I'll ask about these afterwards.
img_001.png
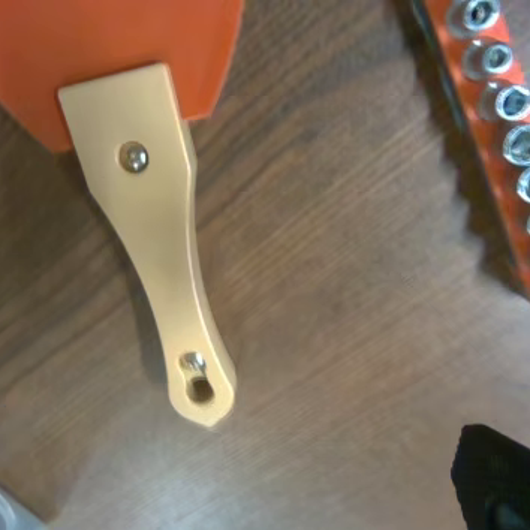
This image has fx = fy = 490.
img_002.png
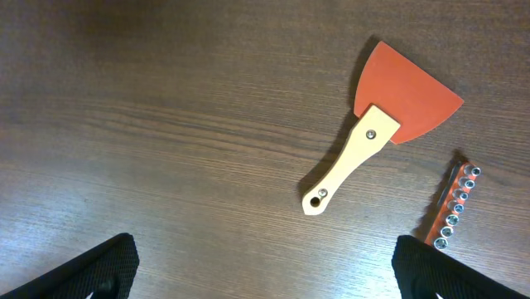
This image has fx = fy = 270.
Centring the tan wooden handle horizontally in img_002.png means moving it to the left.
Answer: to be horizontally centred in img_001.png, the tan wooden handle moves right.
